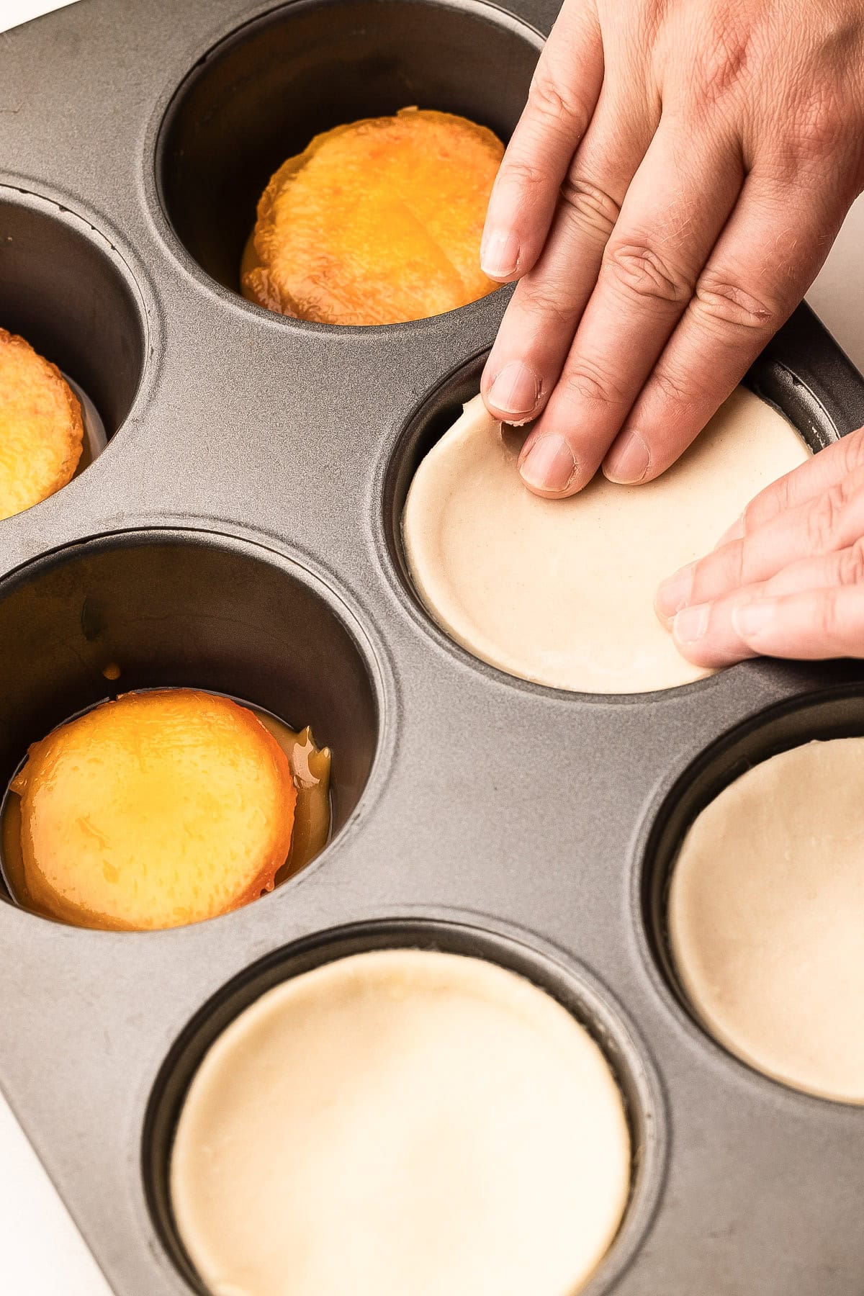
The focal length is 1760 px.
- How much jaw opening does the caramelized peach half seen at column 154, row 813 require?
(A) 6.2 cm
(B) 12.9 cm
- A
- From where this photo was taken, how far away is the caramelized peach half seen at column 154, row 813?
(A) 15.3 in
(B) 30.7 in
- A
